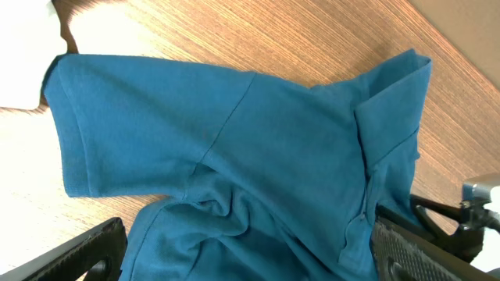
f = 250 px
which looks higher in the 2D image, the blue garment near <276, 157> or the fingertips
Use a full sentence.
In the 2D image, the blue garment near <276, 157> appears higher than the fingertips.
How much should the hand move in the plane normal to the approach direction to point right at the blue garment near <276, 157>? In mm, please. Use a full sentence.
The alignment correction needed for the blue garment near <276, 157> in the gripper frame is 30 millimeters right and 70 millimeters down.
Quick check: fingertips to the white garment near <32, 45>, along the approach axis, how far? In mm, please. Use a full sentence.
The white garment near <32, 45> lies ahead of the gripper tips, along the gripper axis, by 167 millimeters.
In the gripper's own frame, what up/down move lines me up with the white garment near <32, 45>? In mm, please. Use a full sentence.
In the end effector's frame, the vertical correction needed to align with the white garment near <32, 45> is 50 millimeters up.
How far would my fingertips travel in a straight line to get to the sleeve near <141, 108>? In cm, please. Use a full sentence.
Measured at the fingertips, my distance to the sleeve near <141, 108> is 18.7 centimeters.
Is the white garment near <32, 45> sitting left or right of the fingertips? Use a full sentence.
Compared with the jaws, the white garment near <32, 45> is off to the left.
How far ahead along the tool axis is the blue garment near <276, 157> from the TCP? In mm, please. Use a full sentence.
Measured along the approach axis, the fingertips are short of the blue garment near <276, 157> by 178 millimeters.
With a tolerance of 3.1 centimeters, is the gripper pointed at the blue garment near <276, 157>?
No
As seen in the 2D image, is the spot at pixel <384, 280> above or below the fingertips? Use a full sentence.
In the 2D image, the spot at pixel <384, 280> is below the fingertips.
